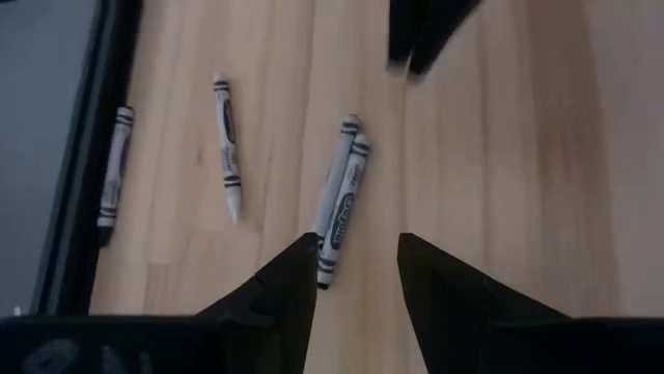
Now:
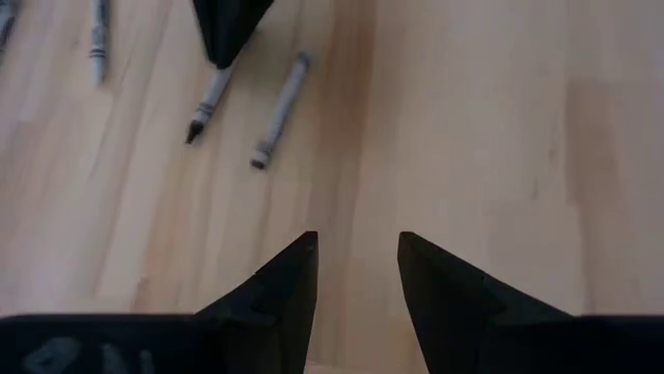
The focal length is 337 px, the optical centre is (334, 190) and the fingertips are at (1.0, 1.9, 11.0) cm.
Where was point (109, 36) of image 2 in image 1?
[240, 156]
